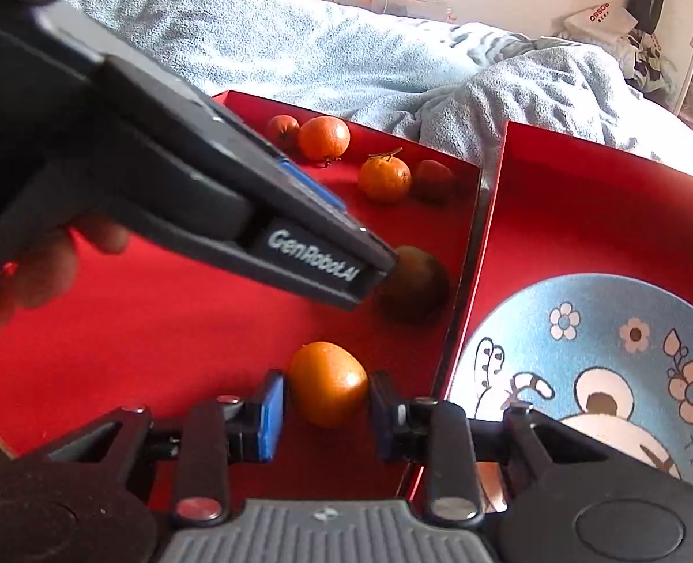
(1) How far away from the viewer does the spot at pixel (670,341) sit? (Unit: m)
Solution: 0.208 metres
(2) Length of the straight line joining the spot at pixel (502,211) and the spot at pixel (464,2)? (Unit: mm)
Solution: 1839 millimetres
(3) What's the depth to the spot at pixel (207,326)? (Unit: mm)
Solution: 204 millimetres
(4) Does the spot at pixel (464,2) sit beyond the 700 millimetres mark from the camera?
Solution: Yep
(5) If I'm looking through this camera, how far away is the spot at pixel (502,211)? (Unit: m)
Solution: 0.309 metres
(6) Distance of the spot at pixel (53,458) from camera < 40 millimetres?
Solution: Nope
